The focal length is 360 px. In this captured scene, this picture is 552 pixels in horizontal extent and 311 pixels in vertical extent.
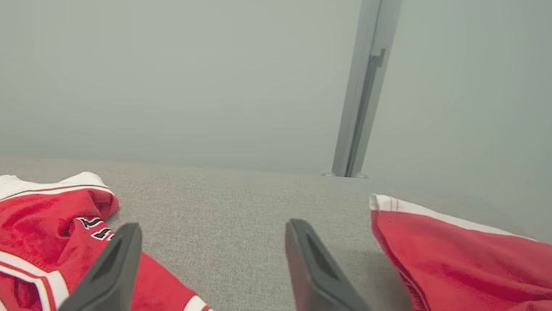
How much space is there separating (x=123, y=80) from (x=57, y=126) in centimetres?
20.8

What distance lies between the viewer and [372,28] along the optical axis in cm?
75.0

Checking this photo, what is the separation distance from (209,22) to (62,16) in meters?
0.305

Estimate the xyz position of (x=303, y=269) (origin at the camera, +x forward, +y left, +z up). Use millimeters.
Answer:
(87, -7, -28)

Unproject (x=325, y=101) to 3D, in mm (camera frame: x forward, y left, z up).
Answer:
(795, -96, 109)

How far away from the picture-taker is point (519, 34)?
30.05 inches

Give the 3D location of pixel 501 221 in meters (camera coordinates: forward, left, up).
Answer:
(0.472, -0.265, -0.080)

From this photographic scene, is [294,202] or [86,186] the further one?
[294,202]

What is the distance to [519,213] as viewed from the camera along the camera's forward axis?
90.7 centimetres

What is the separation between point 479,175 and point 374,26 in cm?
40.2

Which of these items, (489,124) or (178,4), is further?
(489,124)

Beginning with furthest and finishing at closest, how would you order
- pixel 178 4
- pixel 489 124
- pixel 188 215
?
pixel 489 124 > pixel 178 4 > pixel 188 215

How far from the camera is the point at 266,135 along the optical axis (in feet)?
2.679

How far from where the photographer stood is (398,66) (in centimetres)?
77.6

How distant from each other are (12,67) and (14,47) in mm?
45

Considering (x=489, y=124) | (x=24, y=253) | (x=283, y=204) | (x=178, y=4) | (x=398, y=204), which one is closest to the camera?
(x=24, y=253)

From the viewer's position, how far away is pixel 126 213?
1.178 ft

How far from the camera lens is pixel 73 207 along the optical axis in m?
0.283

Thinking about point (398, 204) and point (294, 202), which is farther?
point (294, 202)

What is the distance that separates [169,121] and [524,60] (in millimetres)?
707

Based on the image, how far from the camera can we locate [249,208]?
402mm

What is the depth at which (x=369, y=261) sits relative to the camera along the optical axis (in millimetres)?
340

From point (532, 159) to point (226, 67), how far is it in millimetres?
672
